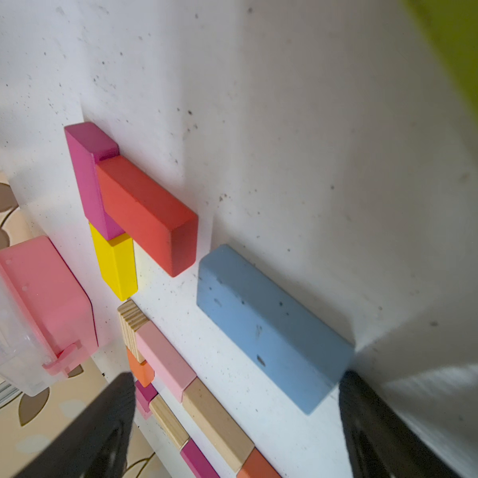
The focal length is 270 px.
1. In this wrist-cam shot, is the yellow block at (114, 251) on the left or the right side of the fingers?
left
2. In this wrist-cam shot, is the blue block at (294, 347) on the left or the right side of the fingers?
right
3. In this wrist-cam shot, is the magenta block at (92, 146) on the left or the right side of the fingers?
left
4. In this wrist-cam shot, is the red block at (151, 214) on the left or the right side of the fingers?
left
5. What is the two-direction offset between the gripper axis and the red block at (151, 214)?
37 millimeters left; 43 millimeters up
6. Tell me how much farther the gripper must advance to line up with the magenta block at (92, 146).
79 millimeters
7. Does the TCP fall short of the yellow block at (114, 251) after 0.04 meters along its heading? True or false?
true
